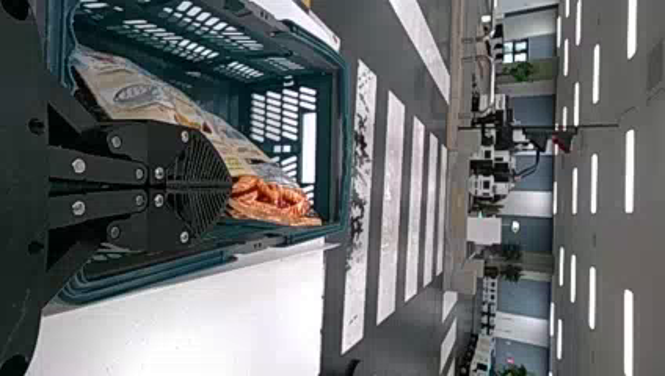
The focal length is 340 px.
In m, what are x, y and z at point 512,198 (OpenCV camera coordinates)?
(7.272, 0.478, 13.733)

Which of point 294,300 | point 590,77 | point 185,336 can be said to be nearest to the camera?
point 185,336

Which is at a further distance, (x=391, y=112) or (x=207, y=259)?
(x=391, y=112)

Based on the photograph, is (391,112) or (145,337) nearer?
(145,337)

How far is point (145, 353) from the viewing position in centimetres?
35.7

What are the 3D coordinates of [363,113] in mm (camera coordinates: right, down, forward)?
(245, -588, 2743)

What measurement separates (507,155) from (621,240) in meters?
4.13

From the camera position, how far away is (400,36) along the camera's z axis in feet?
11.74

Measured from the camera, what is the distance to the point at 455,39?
627.3 cm

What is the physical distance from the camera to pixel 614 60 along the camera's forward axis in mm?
6025

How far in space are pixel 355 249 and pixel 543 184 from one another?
43.717 feet

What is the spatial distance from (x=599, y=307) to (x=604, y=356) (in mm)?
866

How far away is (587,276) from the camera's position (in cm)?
744.6

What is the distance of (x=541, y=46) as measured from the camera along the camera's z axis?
12.90 m

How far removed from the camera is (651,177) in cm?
432.8

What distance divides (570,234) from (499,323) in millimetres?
5364

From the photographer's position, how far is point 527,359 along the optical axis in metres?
12.54
